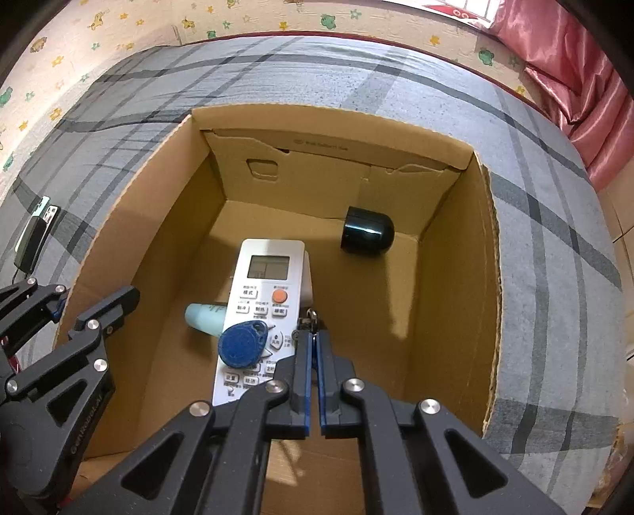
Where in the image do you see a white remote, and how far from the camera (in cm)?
(263, 300), 15.1 cm

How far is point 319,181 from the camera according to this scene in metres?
0.191

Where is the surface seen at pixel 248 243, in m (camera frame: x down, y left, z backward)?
(-0.023, 0.047, -0.172)

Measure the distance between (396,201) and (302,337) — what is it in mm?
136

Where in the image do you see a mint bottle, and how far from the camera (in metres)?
[206,319], 0.168 metres

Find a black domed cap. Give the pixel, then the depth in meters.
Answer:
[366, 235], 0.186 meters

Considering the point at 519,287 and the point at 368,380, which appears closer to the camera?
the point at 368,380

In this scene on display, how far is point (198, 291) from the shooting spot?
202mm

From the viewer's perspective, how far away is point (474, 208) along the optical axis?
0.381 ft

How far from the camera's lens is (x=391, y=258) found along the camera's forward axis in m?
0.211

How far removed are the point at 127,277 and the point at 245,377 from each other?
0.103m

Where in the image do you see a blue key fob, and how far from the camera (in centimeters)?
(241, 342), 13.0 centimeters

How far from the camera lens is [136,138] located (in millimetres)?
323

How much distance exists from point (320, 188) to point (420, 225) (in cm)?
9.5

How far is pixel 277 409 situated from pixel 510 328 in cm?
23.3

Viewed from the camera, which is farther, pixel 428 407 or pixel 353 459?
pixel 353 459

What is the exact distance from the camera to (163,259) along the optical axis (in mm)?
169

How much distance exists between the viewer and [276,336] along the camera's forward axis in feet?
0.454

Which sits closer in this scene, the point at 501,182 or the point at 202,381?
the point at 202,381

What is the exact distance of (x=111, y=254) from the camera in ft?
0.373

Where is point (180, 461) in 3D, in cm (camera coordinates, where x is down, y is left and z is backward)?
(4.8, 3.4, -4.2)
